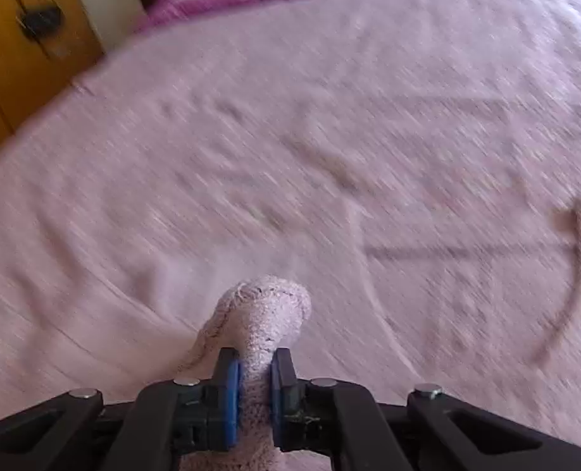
1. So how far away from us is point (500, 253) in this picture?
250 millimetres.
2. What's the spatial distance between point (214, 240) and point (500, 253)?
195 millimetres.
3. Order point (363, 374) and point (177, 227) by distance to the camera: which is closest?
Point (363, 374).
4. Report the depth value at point (263, 110).
509 millimetres.
5. Give the depth of point (166, 52) relative to the camera.
915 millimetres.
6. How far away does point (214, 240) sit from the point where this was shot?
338 millimetres.
7. What depth would a depth sensor at the camera report for point (425, 121)?
388 millimetres.
